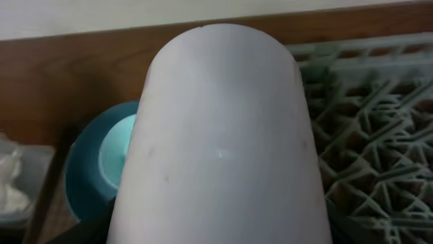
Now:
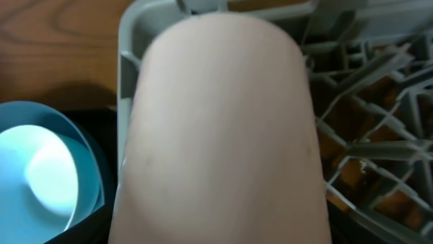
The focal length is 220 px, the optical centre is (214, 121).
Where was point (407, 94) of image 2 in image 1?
[362, 112]
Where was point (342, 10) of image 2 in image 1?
[323, 66]
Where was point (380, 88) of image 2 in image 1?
[349, 110]
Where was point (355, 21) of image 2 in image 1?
[330, 73]
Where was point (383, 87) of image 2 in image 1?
[350, 109]
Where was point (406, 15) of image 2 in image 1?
[354, 71]
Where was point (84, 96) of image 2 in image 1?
hidden
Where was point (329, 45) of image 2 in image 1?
[319, 85]
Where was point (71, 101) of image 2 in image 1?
hidden
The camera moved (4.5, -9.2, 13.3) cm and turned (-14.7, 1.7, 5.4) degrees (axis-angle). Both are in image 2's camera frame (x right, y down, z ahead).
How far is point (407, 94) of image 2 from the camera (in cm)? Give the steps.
Same point in image 1: (362, 112)
Lens distortion: small
Without the rotation = (362, 112) rotated by (14.7, -1.7, -5.4) degrees = (356, 40)
Disparity in y = 40 - 94 = -54 px
Pixels from centre = 40 - 121 = -81 px
Depth = (focal length * move down - pixels from centre * move ahead) / disparity = (220 * (-9.2) - (-81) * 13.3) / (-54) = (-2024 - (-1077.3)) / (-54) = -946.7 / (-54) = 17.5 cm
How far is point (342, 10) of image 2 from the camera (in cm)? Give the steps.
Same point in image 1: (323, 66)
Lens distortion: small
Without the rotation = (323, 66) rotated by (14.7, -1.7, -5.4) degrees = (318, -9)
Disparity in x = 318 - 342 = -24 px
Pixels from centre = 318 - 214 = 104 px
Depth = (focal length * move right - pixels from centre * move ahead) / disparity = (220 * 4.5 - 104 * 13.3) / (-24) = (990 - 1383.2) / (-24) = -393.2 / (-24) = 16.4 cm
